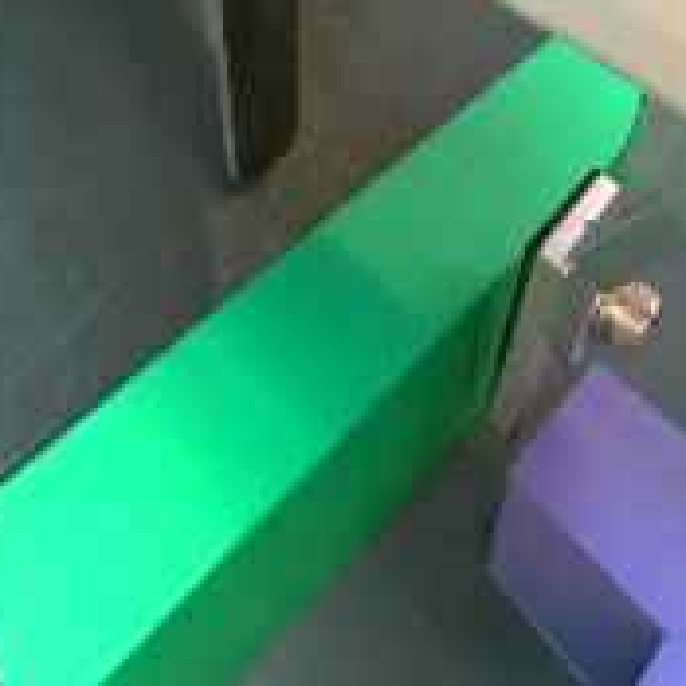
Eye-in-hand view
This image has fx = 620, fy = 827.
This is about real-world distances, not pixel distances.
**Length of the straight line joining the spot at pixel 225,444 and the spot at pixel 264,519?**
0.5 inches

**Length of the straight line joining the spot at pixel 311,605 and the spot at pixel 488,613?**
1.5 inches

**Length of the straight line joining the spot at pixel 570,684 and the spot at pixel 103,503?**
3.8 inches

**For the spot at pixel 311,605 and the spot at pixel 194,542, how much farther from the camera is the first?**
1.2 inches

